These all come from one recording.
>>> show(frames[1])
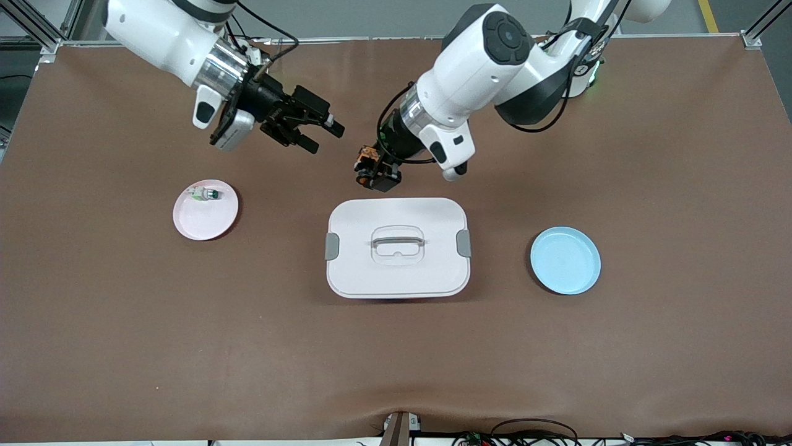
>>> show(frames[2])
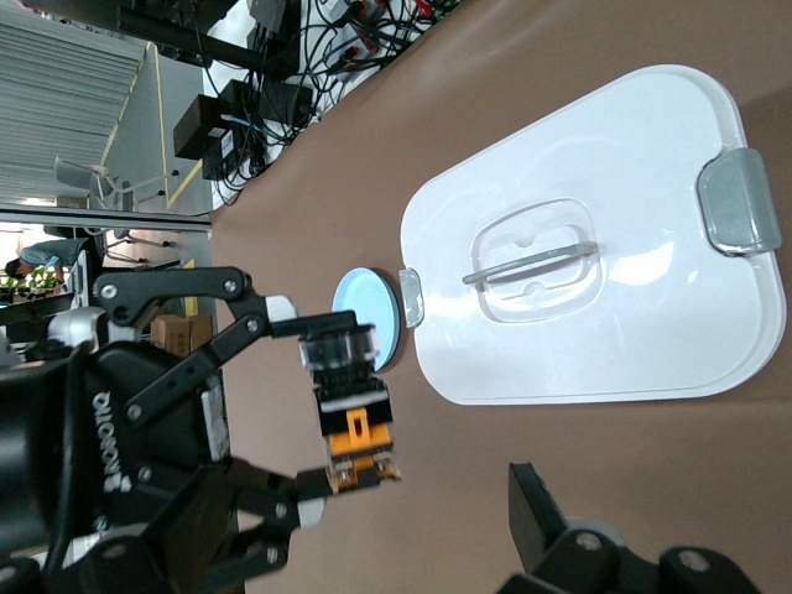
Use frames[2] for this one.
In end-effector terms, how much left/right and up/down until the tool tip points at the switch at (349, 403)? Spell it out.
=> left nine millimetres, up fifteen millimetres
